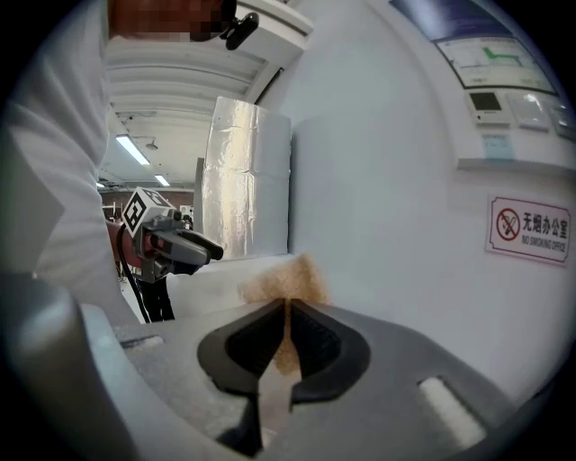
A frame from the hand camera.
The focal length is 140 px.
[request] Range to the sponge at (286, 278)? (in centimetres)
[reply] The distance from the camera to the sponge at (286, 278) is 11.4 cm.
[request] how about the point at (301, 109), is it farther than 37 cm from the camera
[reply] yes
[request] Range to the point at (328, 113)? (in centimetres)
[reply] In camera coordinates, the point at (328, 113) has a depth of 44.5 cm.
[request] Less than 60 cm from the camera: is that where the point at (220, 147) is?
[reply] yes
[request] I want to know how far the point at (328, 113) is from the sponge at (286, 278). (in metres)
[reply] The distance from the point at (328, 113) to the sponge at (286, 278) is 0.638 m.
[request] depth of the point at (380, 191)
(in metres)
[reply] Seen from the camera, the point at (380, 191) lies at a depth of 0.331 m.
